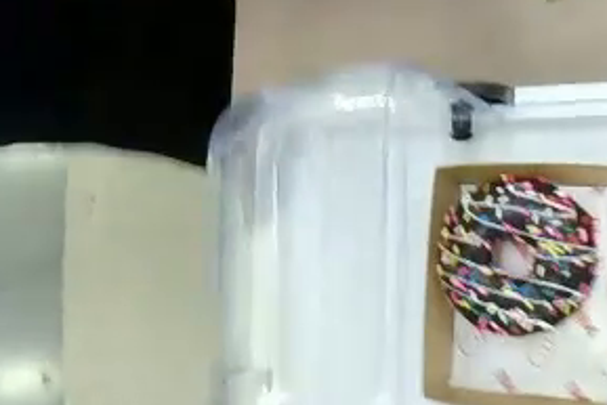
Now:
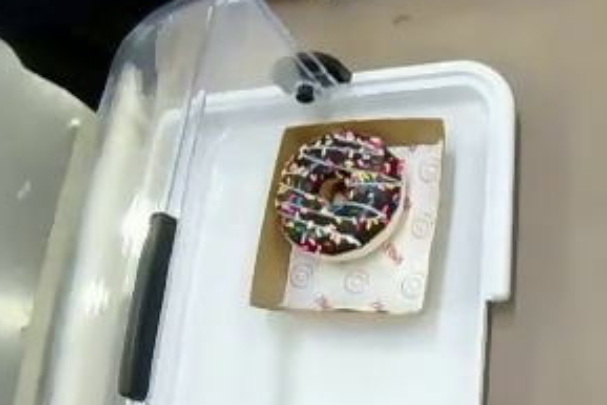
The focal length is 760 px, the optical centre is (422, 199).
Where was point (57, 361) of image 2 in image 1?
out of view
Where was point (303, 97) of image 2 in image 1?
[459, 134]
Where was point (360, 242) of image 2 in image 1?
[553, 325]
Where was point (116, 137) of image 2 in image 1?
[273, 319]
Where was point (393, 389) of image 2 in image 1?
out of view
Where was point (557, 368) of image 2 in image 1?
out of view
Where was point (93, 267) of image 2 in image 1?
out of view
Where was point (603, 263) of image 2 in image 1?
out of view
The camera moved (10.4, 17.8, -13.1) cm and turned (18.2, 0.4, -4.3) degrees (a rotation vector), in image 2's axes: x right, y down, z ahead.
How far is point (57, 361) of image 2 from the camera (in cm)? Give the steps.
Match in image 1: out of view, so can't triangulate
Depth ≈ 37.8 cm
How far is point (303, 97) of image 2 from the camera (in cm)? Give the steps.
Match in image 1: (459, 134)
Lens distortion: small
With the camera's turn undone = (459, 134) rotated by (-18.2, -0.4, 4.3) degrees = (450, 381)
Disparity in y = 381 - 97 = 284 px
Pixels from centre = 381 - 199 = 182 px
Depth = (focal length * move down - pixels from centre * move ahead) / disparity = (760 * 17.8 - 182 * (-13.1)) / 284 = (13528 - (-2384.2)) / 284 = 15912.2 / 284 = 56.0 cm
